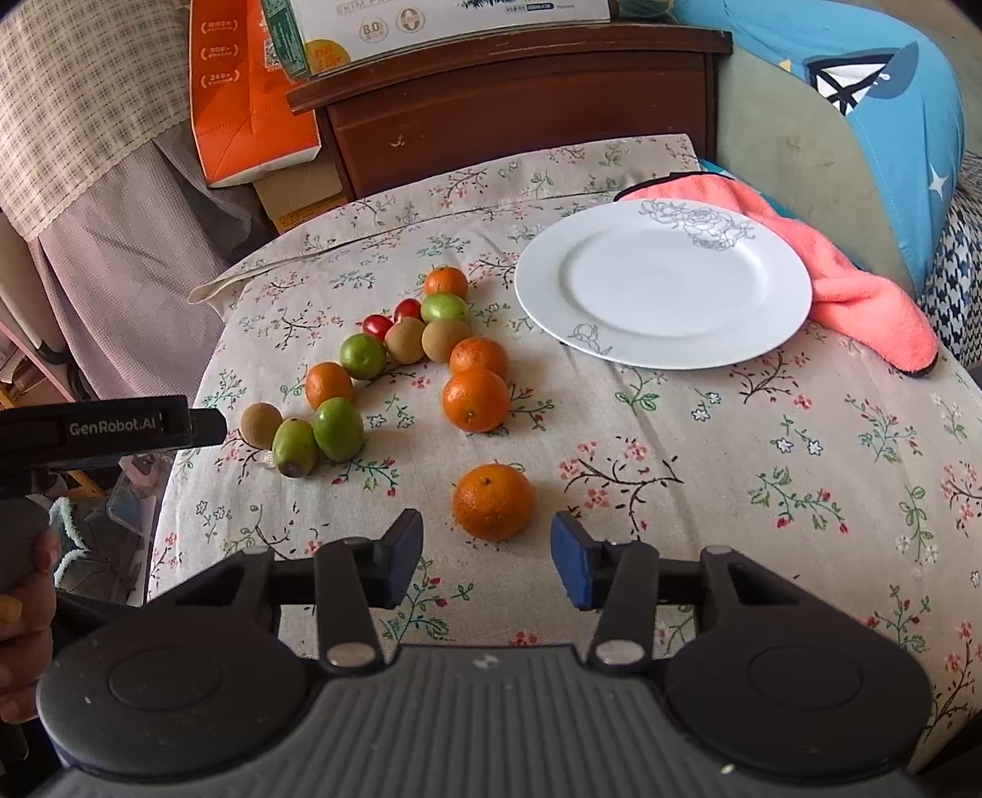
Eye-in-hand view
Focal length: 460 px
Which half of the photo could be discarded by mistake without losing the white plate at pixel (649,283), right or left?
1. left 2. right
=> 1
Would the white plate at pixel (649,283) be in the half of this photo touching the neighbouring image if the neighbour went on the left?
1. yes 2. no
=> 2
